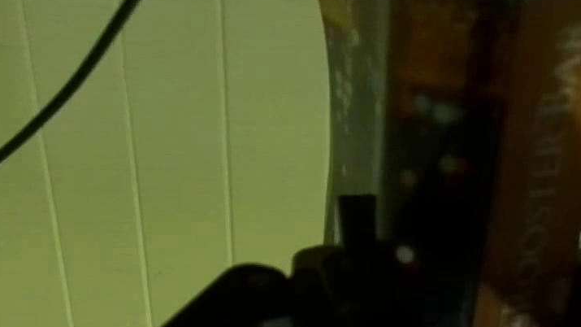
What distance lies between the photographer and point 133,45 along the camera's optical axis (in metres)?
0.458

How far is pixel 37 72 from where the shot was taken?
48.7cm

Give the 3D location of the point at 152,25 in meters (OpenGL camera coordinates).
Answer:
(-0.103, 0.103, -0.448)

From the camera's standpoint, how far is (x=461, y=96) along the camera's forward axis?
113mm

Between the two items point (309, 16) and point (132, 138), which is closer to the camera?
point (309, 16)

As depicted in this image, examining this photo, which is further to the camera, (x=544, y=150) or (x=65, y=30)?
(x=65, y=30)

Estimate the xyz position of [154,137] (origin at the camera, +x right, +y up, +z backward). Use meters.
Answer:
(-0.108, 0.021, -0.482)

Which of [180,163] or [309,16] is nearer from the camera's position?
[309,16]

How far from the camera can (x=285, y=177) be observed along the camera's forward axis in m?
0.467

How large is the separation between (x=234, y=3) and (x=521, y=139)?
346 millimetres

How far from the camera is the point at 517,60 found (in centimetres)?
10.3

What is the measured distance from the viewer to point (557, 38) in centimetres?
10.3

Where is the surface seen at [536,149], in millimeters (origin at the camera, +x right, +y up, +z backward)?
(46, 3, -111)

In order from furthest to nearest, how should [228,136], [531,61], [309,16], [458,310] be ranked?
[228,136] → [309,16] → [458,310] → [531,61]

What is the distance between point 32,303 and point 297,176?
30.3 centimetres

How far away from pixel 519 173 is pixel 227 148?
37.0 cm

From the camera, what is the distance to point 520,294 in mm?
123

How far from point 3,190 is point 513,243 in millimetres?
517

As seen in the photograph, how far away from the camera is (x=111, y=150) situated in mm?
497

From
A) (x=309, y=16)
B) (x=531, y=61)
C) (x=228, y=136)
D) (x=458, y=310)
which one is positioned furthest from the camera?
(x=228, y=136)

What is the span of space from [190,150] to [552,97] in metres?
0.393

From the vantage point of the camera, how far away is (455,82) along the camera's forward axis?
0.372 ft

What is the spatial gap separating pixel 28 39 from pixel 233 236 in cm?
22.6
